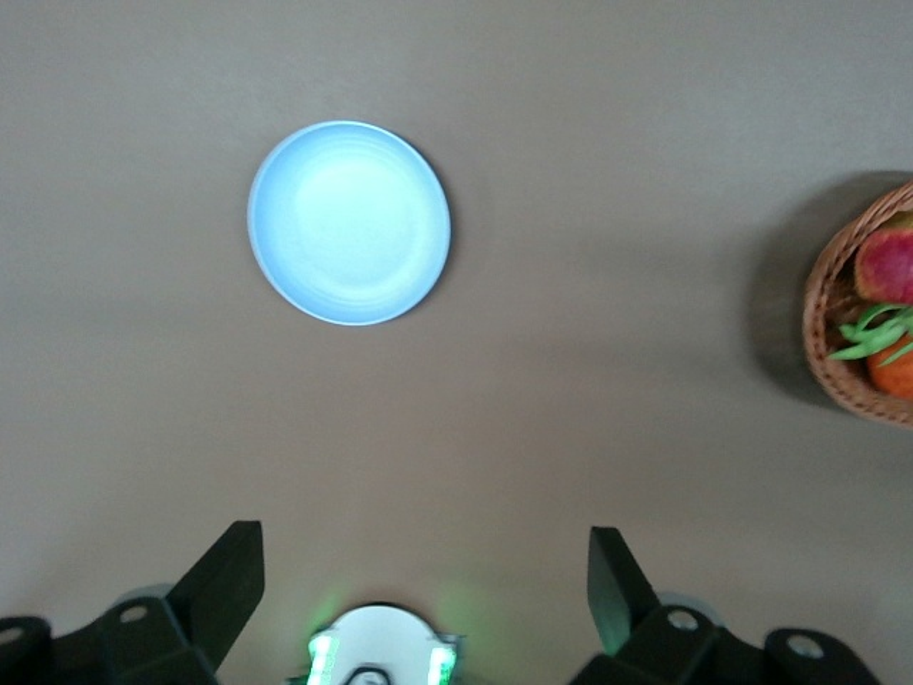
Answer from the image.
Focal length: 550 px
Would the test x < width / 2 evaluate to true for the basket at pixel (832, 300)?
no
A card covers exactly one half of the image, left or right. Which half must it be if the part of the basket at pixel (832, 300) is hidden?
right
